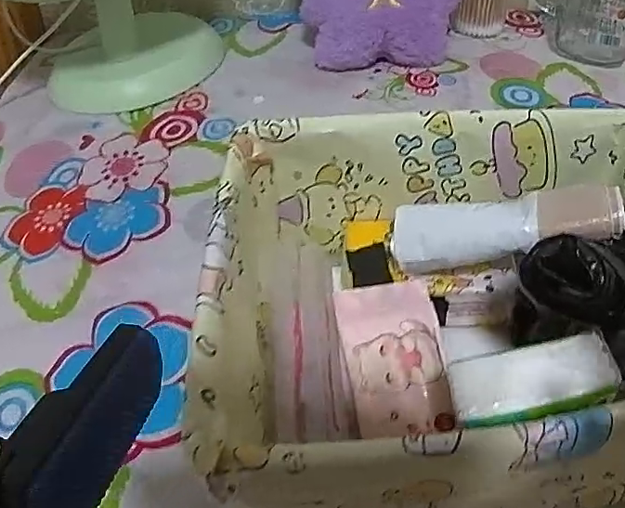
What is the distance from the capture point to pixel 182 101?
1.496 ft

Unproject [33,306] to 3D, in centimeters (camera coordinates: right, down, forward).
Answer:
(-16.4, 3.5, 30.8)

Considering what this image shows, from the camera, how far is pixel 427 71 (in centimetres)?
46.4

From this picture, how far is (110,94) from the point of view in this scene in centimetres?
44.8

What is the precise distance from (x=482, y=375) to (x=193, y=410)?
0.089 metres

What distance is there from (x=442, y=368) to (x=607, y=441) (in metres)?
0.085

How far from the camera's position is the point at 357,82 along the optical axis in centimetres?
46.0

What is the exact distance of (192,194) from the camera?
1.218 feet

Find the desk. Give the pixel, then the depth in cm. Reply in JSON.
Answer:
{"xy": [19, 262], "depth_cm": 33.4}

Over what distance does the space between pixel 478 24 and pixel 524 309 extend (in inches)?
14.94

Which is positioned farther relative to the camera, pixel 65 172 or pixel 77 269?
pixel 65 172

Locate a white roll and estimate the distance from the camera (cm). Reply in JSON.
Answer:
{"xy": [501, 234], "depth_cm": 21.4}

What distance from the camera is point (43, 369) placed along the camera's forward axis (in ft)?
0.913

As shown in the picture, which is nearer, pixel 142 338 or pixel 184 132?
pixel 142 338

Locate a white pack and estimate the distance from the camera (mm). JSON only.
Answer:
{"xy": [539, 378], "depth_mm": 167}

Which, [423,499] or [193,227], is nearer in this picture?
[423,499]

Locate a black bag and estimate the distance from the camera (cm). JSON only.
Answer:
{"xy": [585, 280], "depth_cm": 15.9}

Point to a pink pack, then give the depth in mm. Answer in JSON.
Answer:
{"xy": [390, 355], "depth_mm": 218}

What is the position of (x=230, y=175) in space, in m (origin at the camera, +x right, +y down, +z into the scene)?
(-0.032, -0.030, 0.219)

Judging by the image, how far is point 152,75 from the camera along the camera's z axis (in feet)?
1.496

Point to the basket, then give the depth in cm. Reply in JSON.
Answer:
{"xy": [436, 485], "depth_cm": 14.2}

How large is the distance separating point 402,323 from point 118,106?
0.334m

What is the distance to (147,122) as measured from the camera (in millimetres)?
437
